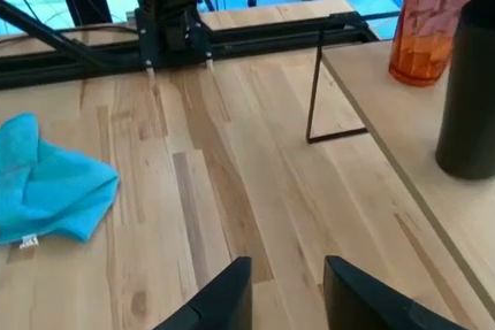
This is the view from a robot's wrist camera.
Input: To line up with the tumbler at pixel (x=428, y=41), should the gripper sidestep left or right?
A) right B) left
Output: A
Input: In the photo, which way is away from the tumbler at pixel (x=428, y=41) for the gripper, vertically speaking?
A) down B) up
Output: A
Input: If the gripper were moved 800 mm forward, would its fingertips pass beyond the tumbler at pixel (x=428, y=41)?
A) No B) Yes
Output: B
